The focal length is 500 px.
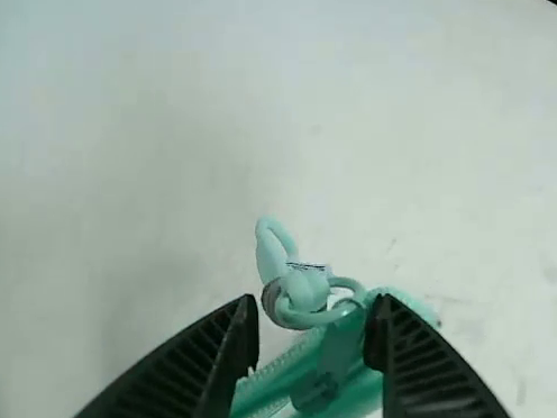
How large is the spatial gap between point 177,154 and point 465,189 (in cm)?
19.6

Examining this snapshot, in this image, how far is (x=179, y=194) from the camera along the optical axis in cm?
34.2

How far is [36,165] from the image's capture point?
0.349 metres

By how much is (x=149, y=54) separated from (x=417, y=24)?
19.4 cm

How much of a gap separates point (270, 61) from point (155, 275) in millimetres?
170

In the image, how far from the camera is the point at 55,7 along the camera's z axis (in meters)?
0.382

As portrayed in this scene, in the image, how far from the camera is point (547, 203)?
13.20 inches

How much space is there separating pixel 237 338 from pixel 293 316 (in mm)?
35

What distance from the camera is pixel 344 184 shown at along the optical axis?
0.341 m

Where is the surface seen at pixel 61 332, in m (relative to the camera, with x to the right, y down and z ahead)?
(-0.137, 0.077, 0.320)

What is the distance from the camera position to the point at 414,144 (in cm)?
34.8

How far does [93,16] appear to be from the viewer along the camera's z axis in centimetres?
37.9

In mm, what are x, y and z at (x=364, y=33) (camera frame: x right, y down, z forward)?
(62, -127, 371)

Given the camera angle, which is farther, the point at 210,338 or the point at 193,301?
the point at 193,301

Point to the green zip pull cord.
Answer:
(292, 275)

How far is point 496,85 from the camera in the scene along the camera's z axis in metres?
0.357

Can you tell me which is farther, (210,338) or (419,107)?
(419,107)
